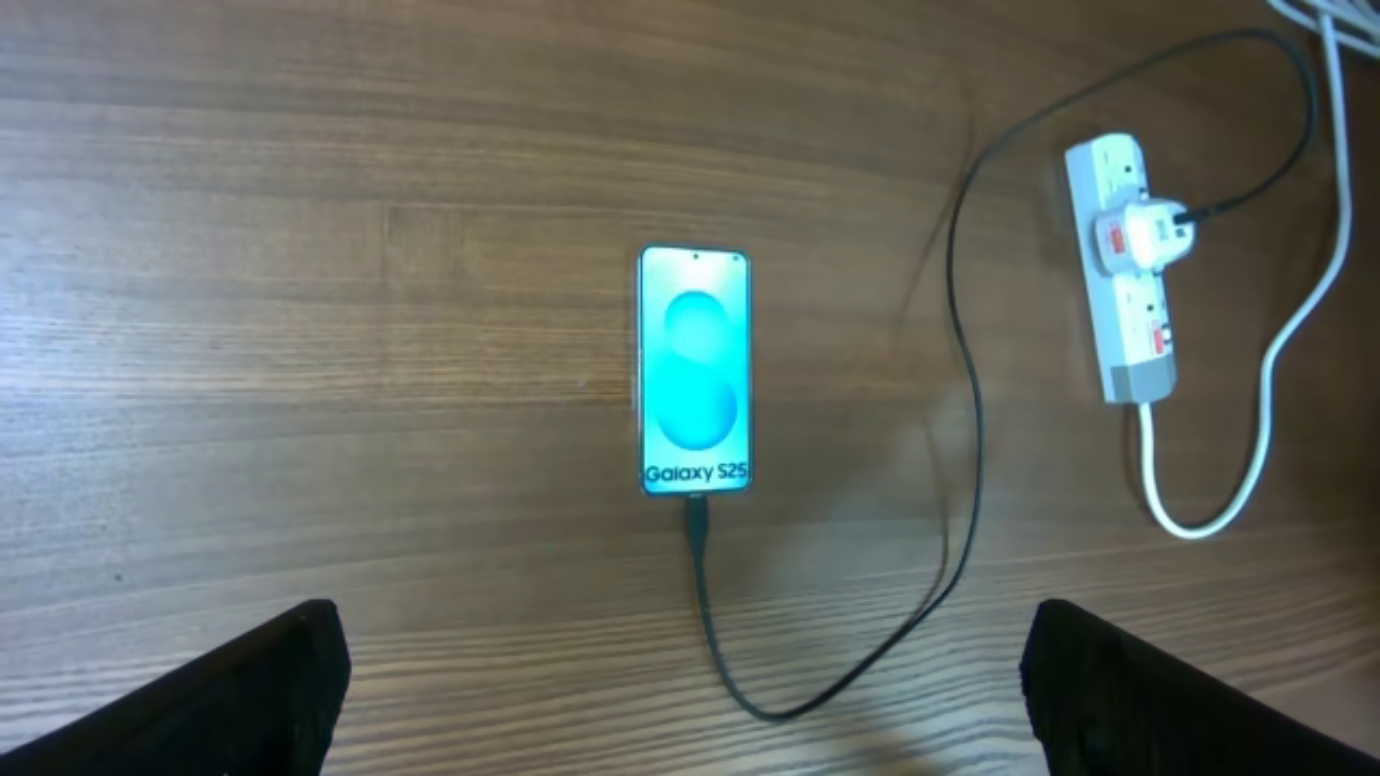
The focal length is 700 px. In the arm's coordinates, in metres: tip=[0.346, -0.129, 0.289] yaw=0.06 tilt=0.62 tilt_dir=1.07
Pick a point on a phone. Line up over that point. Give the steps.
Phone: pixel (695, 373)
Spot straight below the gripper: (489, 478)
Gap right in the image ≈ 0.116 m
Gap up in the image ≈ 0.061 m
Image right, in the arm's axes = (cos(yaw), sin(yaw)) = (cos(0.06), sin(0.06)) = (0.998, 0.060)
Image up, in the arm's axes = (-sin(yaw), cos(yaw)) = (-0.060, 0.998)
Move = gap right × image right + gap up × image up = 0.116 × (0.998, 0.060) + 0.061 × (-0.060, 0.998) = (0.112, 0.068) m
Goal = tip + move = (0.346, -0.129) + (0.112, 0.068) = (0.458, -0.061) m
Distance to move = √(0.112² + 0.068²) = 0.131 m
Lined up before the move (within 0.02 m)? 0.131 ≥ 0.02, so no
